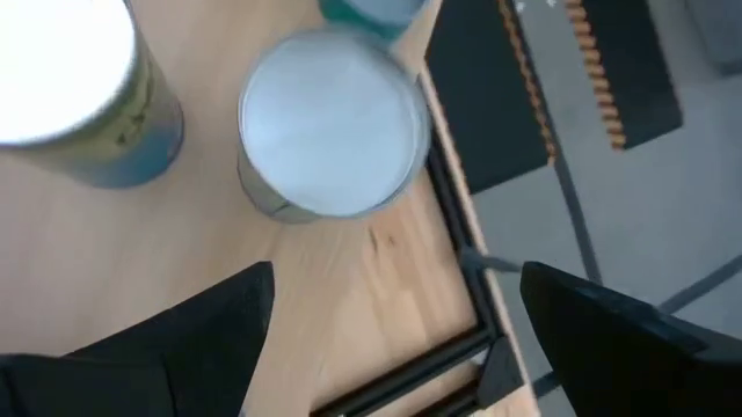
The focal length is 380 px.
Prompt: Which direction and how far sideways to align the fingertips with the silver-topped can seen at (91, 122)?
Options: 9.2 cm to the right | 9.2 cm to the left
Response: 9.2 cm to the left

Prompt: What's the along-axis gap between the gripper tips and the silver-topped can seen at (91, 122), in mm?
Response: 16 mm

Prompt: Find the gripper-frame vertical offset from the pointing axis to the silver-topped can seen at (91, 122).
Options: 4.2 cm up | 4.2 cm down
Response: 4.2 cm up

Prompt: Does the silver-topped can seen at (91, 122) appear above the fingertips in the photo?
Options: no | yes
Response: yes

